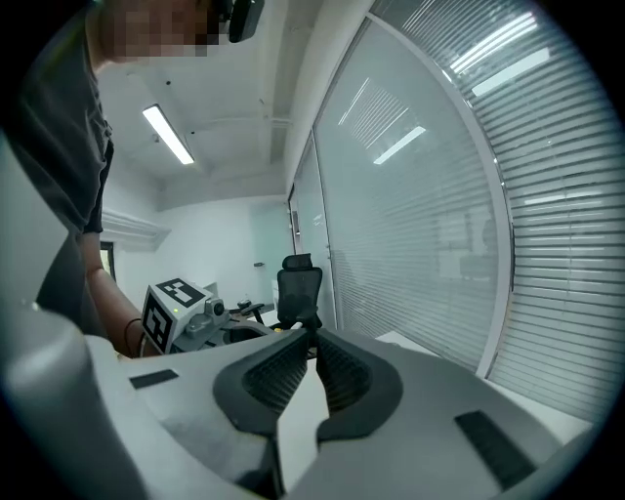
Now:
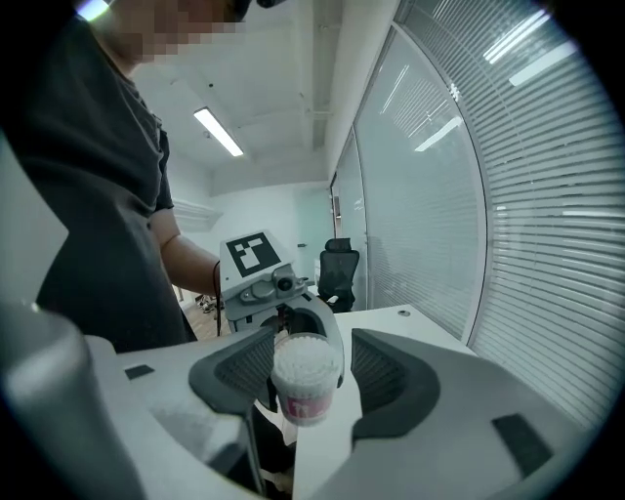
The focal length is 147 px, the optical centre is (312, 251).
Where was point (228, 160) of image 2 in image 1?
[177, 170]
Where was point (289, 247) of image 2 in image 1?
[244, 267]
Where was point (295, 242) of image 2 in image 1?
[251, 261]
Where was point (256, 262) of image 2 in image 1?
moved
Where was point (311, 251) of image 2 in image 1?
[268, 270]
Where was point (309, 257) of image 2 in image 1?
[266, 277]
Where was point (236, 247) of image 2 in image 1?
moved
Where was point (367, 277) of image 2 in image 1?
[333, 295]
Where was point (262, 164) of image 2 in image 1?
[215, 176]
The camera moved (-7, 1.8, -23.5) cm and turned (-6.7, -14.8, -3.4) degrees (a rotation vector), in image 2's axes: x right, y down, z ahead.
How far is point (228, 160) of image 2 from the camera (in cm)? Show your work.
Same point in image 1: (177, 170)
Lens distortion: too large to triangulate
Estimated depth: about 298.6 cm
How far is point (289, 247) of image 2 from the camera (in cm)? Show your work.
Same point in image 1: (244, 267)
Lens distortion: small
Corrected for the turn = (244, 267) rotated by (6.7, 14.8, 3.4) degrees = (286, 246)
Parallax in x = 286 - 289 = -3 px, too small to triangulate
Estimated depth: about 328.8 cm
